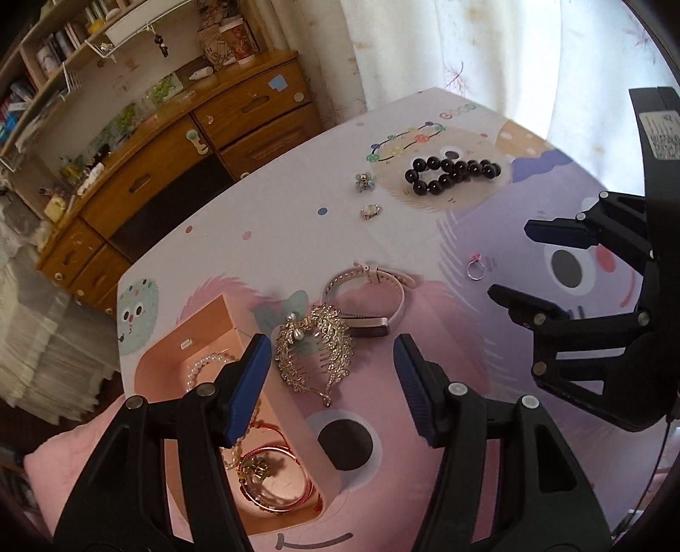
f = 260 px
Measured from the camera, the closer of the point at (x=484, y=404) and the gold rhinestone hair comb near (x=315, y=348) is the point at (x=484, y=404).
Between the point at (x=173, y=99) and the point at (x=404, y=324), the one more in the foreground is the point at (x=404, y=324).
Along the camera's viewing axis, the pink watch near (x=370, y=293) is twenty-two centimetres out.
